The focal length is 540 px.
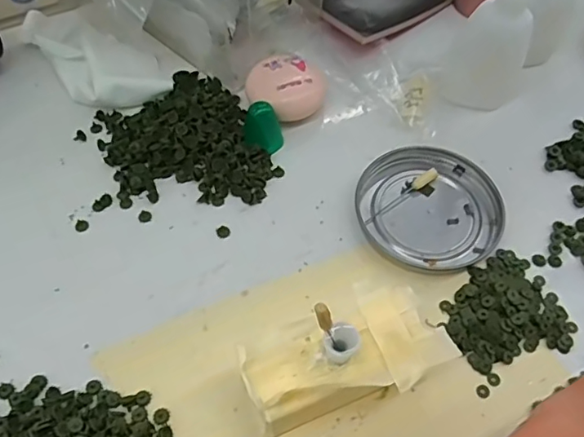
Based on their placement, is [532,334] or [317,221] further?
[317,221]

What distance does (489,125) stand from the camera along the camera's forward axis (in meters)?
0.336

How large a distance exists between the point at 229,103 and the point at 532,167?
0.188 meters

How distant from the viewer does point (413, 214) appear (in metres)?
0.306

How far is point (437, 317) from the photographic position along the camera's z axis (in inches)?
10.75

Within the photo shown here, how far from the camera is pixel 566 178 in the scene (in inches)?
12.61

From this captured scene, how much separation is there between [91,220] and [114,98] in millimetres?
82

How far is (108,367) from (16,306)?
0.060 m

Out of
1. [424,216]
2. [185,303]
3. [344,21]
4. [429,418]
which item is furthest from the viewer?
[344,21]

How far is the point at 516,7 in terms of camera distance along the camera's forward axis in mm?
298

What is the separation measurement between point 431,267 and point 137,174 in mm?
170

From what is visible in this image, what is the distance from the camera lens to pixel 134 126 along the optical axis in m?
0.329

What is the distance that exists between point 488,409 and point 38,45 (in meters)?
0.349

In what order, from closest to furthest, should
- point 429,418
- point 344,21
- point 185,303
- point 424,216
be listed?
point 429,418
point 185,303
point 424,216
point 344,21

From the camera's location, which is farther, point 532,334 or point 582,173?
point 582,173

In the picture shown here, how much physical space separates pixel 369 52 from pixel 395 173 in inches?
3.83

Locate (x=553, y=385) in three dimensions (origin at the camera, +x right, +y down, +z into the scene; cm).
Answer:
(12.2, 7.8, 25.5)

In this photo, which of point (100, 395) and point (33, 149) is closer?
point (100, 395)

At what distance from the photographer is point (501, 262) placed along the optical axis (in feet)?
0.943

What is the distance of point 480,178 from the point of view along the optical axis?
31.2 centimetres

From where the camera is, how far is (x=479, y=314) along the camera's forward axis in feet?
0.879

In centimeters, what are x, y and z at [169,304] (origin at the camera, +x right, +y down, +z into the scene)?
(-6.2, 4.4, 27.7)

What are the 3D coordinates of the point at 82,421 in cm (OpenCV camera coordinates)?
(-9.2, 8.9, 23.9)
